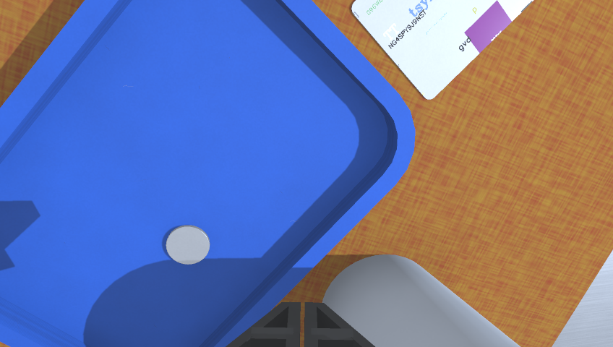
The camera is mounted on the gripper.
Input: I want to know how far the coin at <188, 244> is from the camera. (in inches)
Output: Around 6.7 inches
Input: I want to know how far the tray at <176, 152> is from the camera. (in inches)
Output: Around 6.3 inches
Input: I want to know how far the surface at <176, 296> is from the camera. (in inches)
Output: Around 7.1 inches
